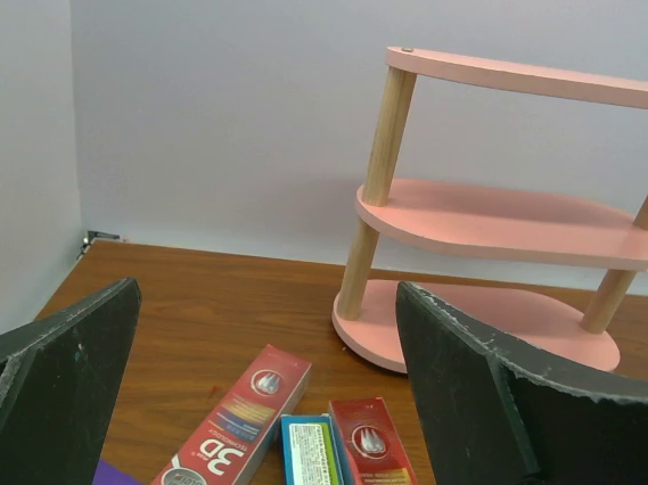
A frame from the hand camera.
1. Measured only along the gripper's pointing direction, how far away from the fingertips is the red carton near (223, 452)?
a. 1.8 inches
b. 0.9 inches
b. 0.9 inches
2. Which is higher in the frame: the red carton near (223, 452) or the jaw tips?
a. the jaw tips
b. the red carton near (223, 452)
a. the jaw tips
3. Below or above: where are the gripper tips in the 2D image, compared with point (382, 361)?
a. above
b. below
a. above
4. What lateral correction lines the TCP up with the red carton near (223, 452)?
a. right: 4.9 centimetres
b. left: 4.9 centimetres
b. left: 4.9 centimetres
